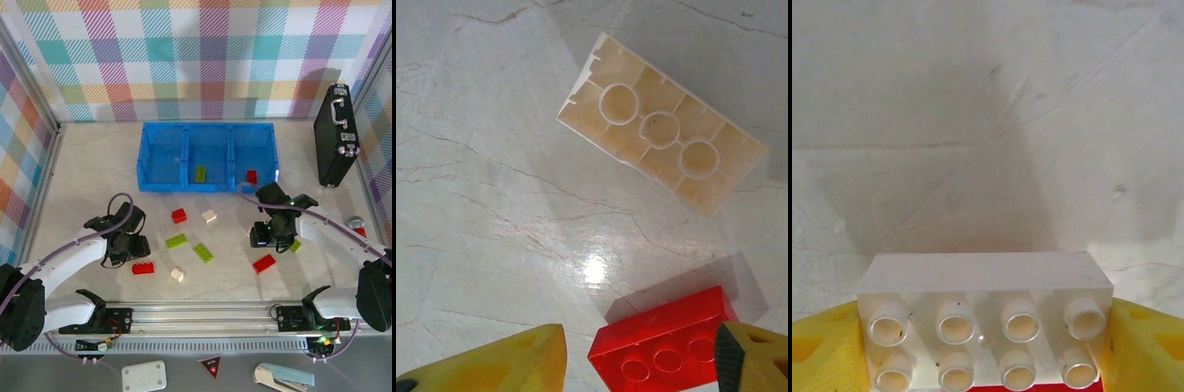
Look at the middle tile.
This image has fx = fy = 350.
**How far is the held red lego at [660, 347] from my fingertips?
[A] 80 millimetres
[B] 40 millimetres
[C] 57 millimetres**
C

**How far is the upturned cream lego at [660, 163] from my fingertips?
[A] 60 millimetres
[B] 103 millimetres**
A

